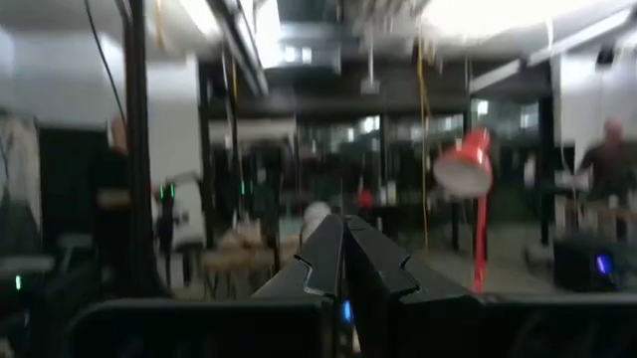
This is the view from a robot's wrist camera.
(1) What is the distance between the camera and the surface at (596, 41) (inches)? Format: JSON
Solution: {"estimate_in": 157.8}
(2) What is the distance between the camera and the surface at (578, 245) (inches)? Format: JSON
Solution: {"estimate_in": 122.3}
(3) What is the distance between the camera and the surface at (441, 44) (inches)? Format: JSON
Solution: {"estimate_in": 165.9}
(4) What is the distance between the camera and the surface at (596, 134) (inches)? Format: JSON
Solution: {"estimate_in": 160.5}
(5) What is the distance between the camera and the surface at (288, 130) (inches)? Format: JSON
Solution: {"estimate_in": 176.4}
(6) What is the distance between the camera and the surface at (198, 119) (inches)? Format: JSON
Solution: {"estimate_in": 158.8}
